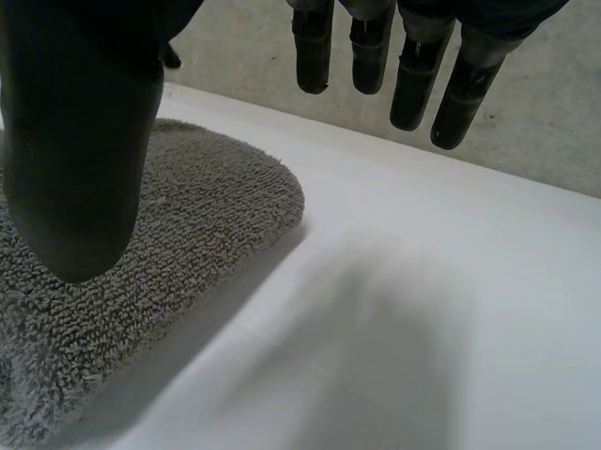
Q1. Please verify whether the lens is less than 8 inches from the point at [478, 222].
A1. No

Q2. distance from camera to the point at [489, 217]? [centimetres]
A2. 45.1

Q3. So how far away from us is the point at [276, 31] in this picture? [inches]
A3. 28.2

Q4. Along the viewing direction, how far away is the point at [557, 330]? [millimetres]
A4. 300

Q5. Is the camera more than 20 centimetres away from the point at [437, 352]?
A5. Yes

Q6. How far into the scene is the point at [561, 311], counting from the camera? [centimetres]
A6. 31.8

